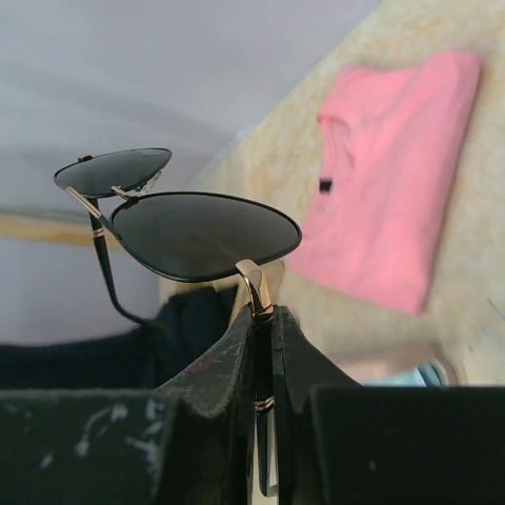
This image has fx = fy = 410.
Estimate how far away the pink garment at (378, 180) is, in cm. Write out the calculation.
Actual span: about 23.2 cm
Endpoints: (351, 294), (405, 69)
Span in the image = sqrt((405 - 351)^2 + (294 - 69)^2) = 231 px
Depth = focal length * actual span / span in the image = 410 * 23.2 / 231 = 41.2 cm
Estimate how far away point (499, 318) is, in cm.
32.4
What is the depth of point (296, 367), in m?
0.089
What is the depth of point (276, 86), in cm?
60.2
